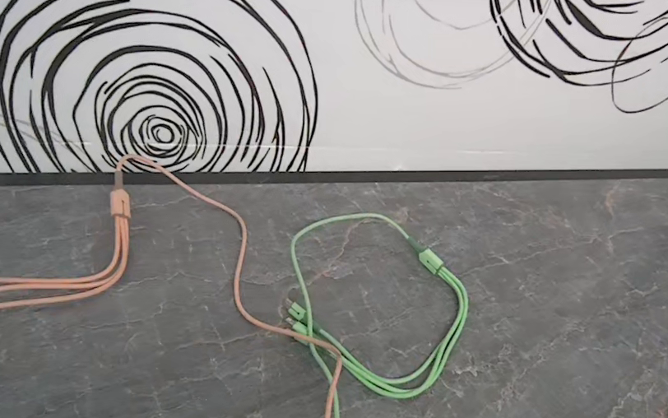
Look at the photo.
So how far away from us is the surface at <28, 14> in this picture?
about 0.481 m
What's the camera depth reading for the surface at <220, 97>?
about 0.554 m
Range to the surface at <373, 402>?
about 0.399 m
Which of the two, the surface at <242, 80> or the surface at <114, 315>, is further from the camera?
the surface at <242, 80>
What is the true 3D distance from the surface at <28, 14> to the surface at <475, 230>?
about 0.432 m
